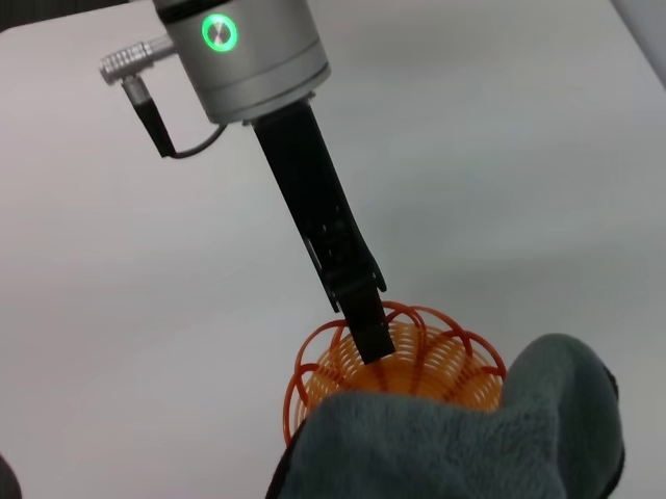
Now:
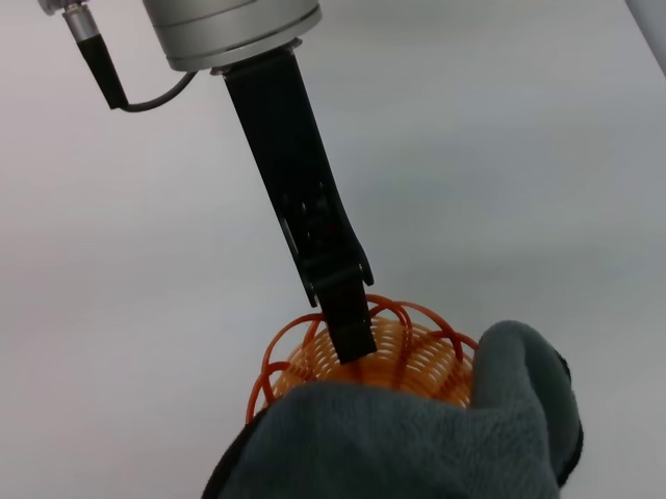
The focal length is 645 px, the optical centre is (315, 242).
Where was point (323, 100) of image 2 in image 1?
[338, 131]
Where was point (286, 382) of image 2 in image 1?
[317, 381]
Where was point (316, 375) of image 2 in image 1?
[343, 376]
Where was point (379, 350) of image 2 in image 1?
[398, 352]
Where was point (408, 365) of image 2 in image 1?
[425, 363]
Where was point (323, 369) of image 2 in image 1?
[349, 370]
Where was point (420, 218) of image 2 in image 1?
[434, 233]
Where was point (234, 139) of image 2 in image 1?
[260, 171]
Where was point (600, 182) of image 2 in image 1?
[600, 191]
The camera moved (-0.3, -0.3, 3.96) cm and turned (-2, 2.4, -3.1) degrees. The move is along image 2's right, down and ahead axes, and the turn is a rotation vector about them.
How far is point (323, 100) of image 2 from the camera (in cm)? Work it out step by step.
Match in image 1: (338, 131)
Lens distortion: small
Corrected for the turn = (338, 131) rotated by (2, -2.4, 3.1) degrees = (318, 108)
Parallax in y = 108 - 100 = 8 px, too small to triangulate
Depth ~ 43.5 cm
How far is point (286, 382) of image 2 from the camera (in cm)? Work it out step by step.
Match in image 1: (317, 381)
Lens distortion: small
Corrected for the turn = (317, 381) rotated by (2, -2.4, 3.1) degrees = (283, 357)
Parallax in y = 357 - 382 = -25 px
Pixels from centre = 357 - 242 = 115 px
Depth = (focal length * move down - pixels from centre * move ahead) / parallax = (645 * (-0.3) - 115 * 3.96) / (-25) = (-193.5 - 455.4) / (-25) = -648.9 / (-25) = 26.0 cm
